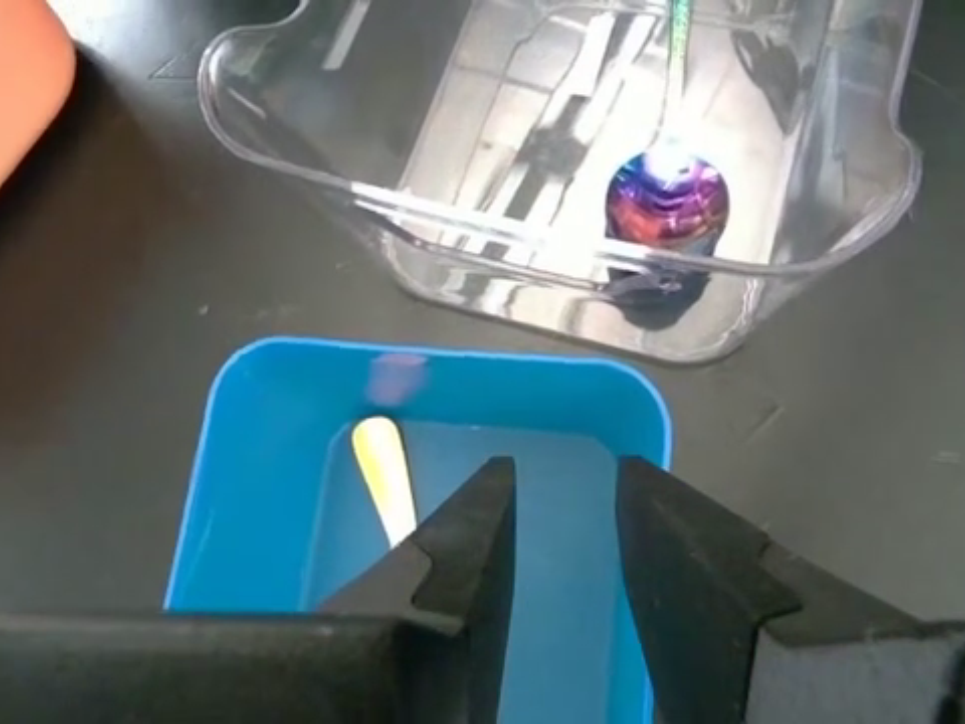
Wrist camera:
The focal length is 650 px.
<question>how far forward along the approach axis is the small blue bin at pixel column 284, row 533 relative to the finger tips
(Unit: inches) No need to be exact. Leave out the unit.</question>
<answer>4</answer>
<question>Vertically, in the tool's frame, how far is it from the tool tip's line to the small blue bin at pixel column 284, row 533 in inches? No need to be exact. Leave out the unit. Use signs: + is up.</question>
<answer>-3</answer>
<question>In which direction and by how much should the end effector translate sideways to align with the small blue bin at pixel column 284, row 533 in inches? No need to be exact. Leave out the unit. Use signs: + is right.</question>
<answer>-3</answer>
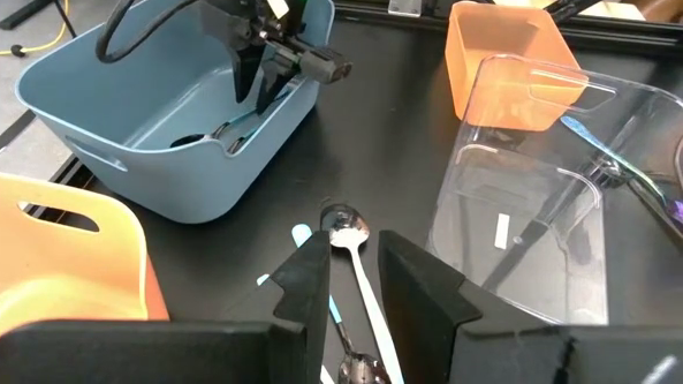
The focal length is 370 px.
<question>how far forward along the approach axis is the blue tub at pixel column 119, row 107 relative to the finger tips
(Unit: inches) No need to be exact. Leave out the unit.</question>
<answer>12</answer>
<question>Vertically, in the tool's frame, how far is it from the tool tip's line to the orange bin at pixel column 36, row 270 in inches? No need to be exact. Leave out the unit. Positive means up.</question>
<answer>-4</answer>
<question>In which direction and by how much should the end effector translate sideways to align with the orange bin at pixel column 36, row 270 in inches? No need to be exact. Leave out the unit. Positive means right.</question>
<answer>-9</answer>
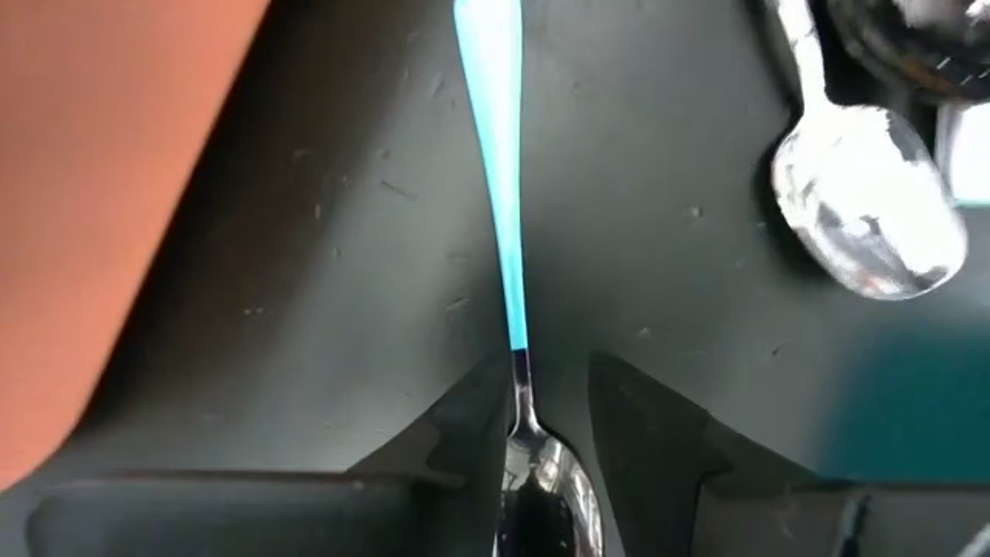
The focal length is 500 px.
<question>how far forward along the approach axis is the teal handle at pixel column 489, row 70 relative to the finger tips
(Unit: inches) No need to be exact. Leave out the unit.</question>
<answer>2</answer>
